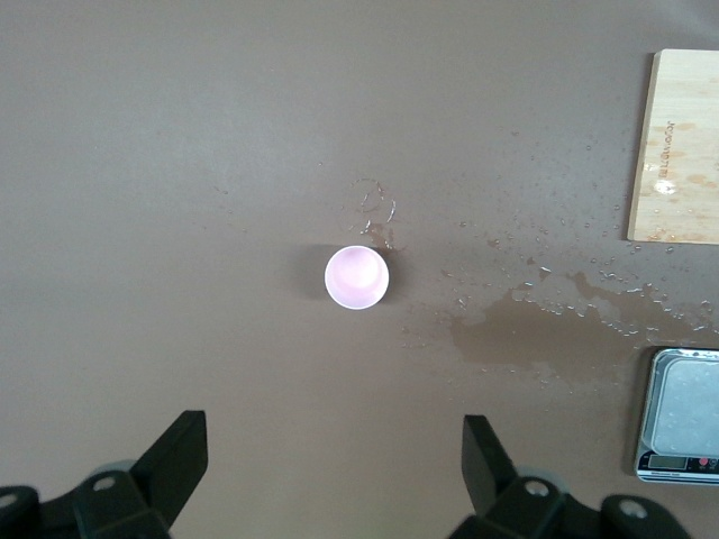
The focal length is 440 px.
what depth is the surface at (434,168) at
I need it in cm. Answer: 57.8 cm
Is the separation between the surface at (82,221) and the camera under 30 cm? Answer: No
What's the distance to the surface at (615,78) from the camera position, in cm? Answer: 55.6 cm
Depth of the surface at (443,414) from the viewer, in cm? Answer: 63.7 cm
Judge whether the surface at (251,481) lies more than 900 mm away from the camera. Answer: No
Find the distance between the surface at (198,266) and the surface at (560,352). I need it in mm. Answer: 524 mm
